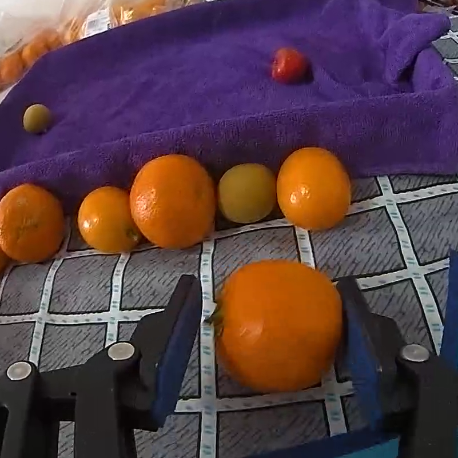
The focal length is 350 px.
Which sits closer to the camera, the orange or the purple towel, in this frame?
[1] the orange
[2] the purple towel
[1] the orange
Before I do anything, I need to know how wide the small red fruit at (x=288, y=63) is.
[1] 0.6 cm
[2] 2.5 cm
[3] 1.2 cm
[2] 2.5 cm
Guess how far the green fruit at (x=37, y=119) is from the lens.
[1] 49.3 cm
[2] 103.6 cm
[3] 23.5 cm
[3] 23.5 cm
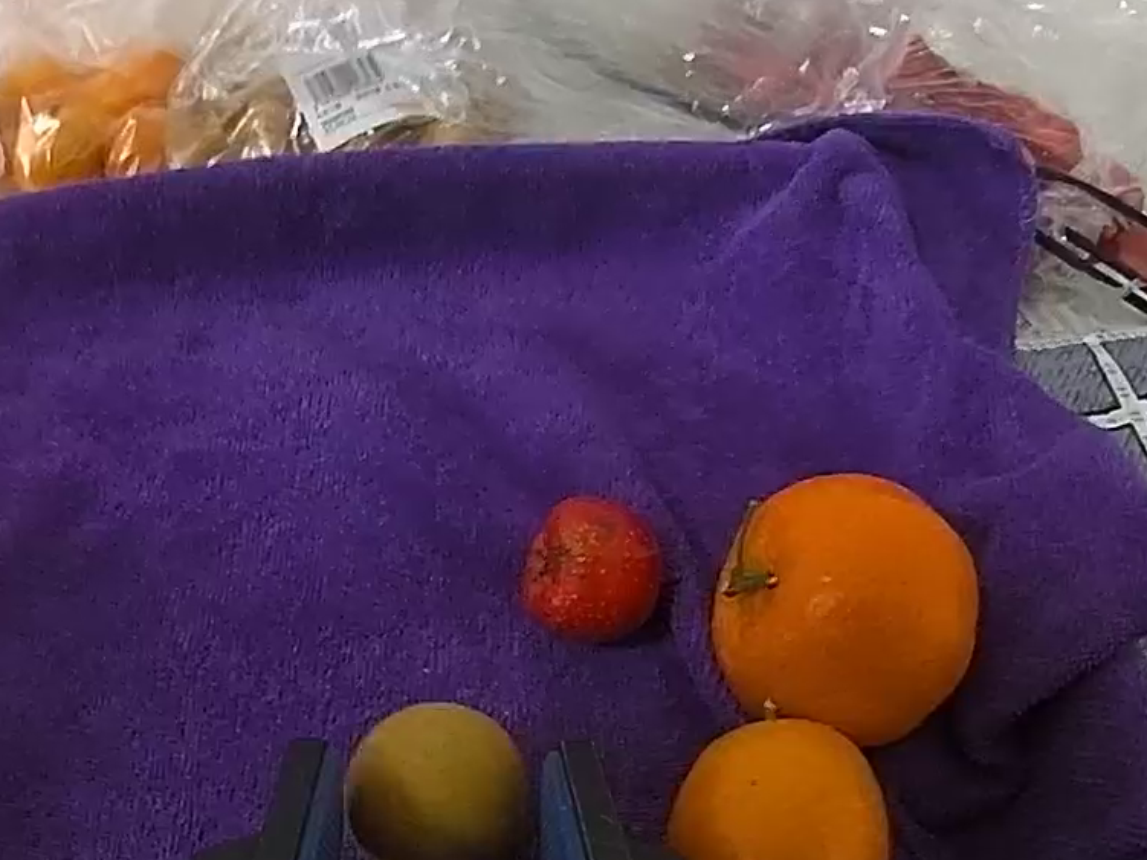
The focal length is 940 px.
Which sits closer to the camera, the yellow-green fruit at (x=436, y=793) or the small red fruit at (x=593, y=569), in this frame?
[1] the yellow-green fruit
[2] the small red fruit
[1] the yellow-green fruit
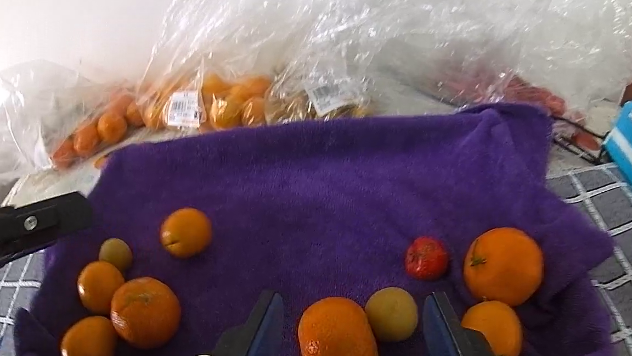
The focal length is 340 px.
Which sits closer to the camera, the red strawberry-like fruit at (x=425, y=259) or the large orange at (x=338, y=341), in this frame?
[1] the red strawberry-like fruit
[2] the large orange
[2] the large orange
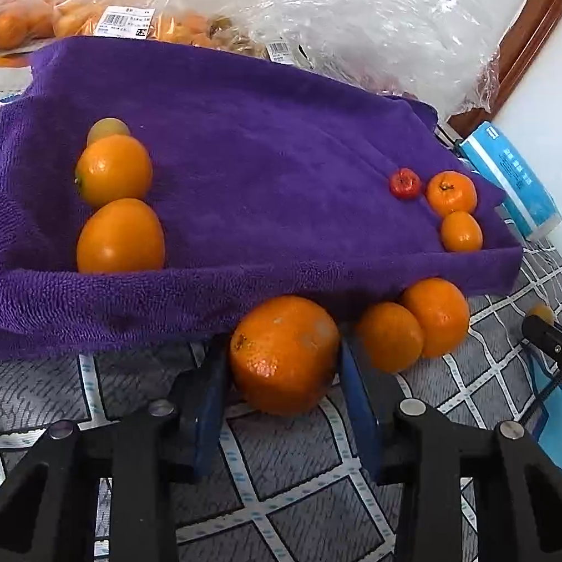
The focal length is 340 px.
Which sits closer to the camera, the purple towel or the big orange, in this frame?
[1] the big orange
[2] the purple towel
[1] the big orange
